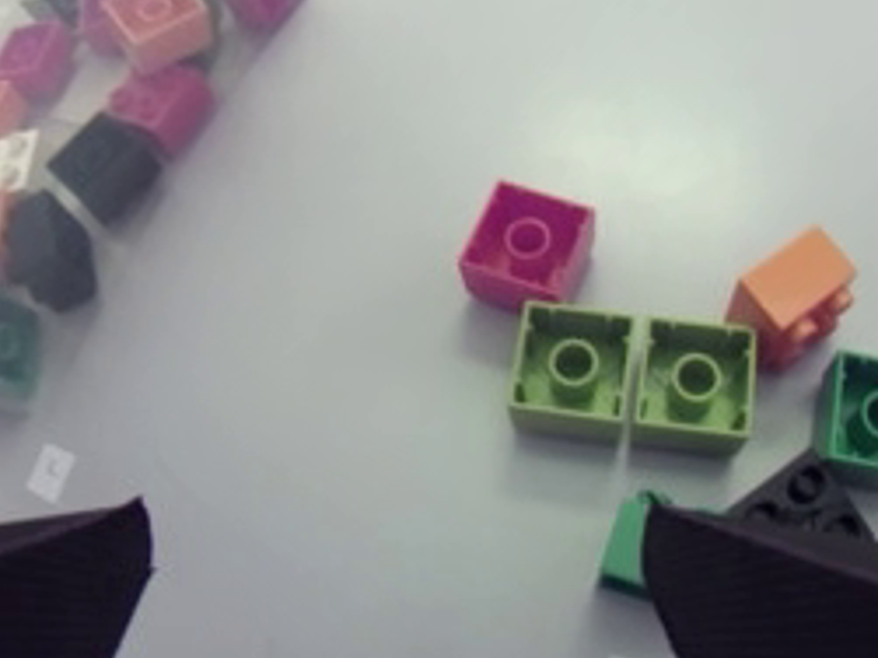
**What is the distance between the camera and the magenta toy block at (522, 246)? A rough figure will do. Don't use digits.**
twenty-four centimetres

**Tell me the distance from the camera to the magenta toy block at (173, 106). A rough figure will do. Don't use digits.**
twenty-eight centimetres

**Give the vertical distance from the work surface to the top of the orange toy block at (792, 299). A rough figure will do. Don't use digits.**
three centimetres

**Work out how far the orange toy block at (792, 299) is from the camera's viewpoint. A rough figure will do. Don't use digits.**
nineteen centimetres

